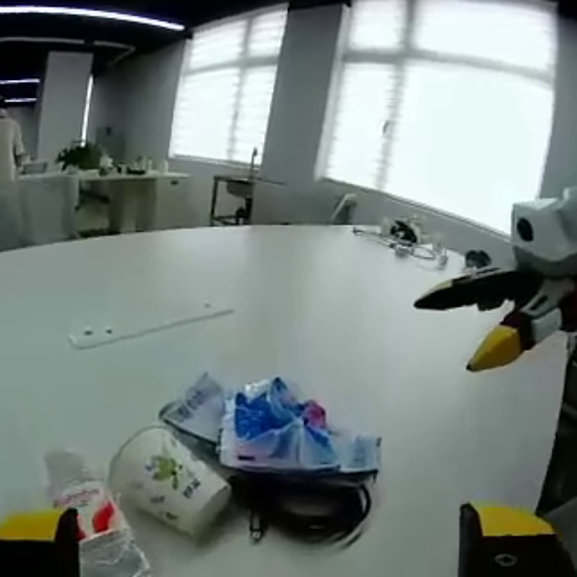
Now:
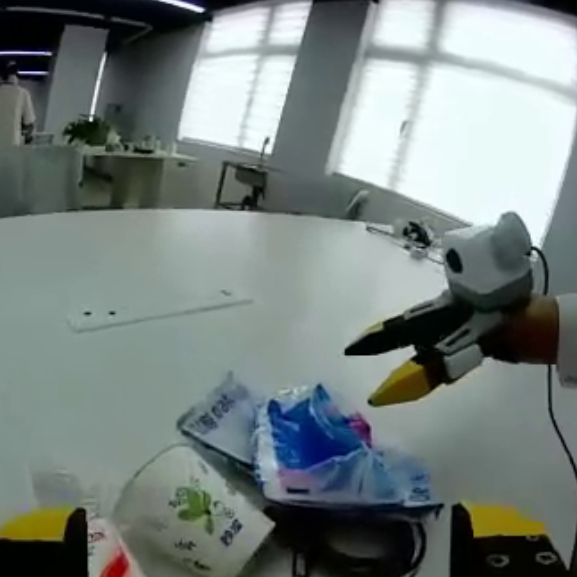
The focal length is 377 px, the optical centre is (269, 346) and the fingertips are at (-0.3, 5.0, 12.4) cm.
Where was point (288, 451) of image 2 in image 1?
[247, 431]
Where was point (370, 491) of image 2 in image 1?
[307, 458]
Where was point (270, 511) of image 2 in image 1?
[232, 479]
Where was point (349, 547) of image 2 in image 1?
[300, 507]
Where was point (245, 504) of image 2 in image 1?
[205, 469]
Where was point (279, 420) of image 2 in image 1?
[244, 409]
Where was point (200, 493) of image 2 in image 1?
[169, 460]
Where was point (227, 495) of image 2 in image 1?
[190, 461]
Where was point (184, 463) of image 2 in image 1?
[158, 439]
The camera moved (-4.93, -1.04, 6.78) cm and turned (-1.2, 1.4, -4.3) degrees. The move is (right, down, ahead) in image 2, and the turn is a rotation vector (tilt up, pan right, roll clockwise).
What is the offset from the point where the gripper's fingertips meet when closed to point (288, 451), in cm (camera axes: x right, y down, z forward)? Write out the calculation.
Match in image 1: (247, 431)
Lens distortion: small
Corrected for the turn = (247, 431) rotated by (1.2, -1.4, 4.3) degrees = (232, 421)
Disparity in x = 232 − 288 = -56 px
Pixels from centre = 232 − 269 = -37 px
Depth = (focal length × move right − pixels from centre × move ahead) / disparity = (377 × (-4.93) − (-37) × 6.78) / (-56) = (-1858.61 − (-250.86)) / (-56) = -1607.75 / (-56) = 28.7 cm
Right of the camera ≈ 1.5 cm
Down from the camera ≈ 8.2 cm
Offset = (right, down, depth) − fingertips = (1.5, 8.2, 28.7) − (-0.3, 5.0, 12.4) = (1.8, 3.2, 16.3) cm
Between the fingers? no
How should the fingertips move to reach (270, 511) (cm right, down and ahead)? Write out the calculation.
Match in image 1: (232, 479)
Lens distortion: small
Corrected for the turn = (232, 479) rotated by (1.2, -1.4, 4.3) degrees = (213, 467)
Disparity in x = 213 − 270 = -57 px
Pixels from centre = 213 − 269 = -56 px
Depth = (focal length × move right − pixels from centre × move ahead) / disparity = (377 × (-4.93) − (-56) × 6.78) / (-57) = (-1858.61 − (-379.68)) / (-57) = -1478.93 / (-57) = 25.9 cm
Right of the camera ≈ 0.1 cm
Down from the camera ≈ 12.2 cm
Offset = (right, down, depth) − fingertips = (0.1, 12.2, 25.9) − (-0.3, 5.0, 12.4) = (0.4, 7.2, 13.5) cm
Between the fingers? no
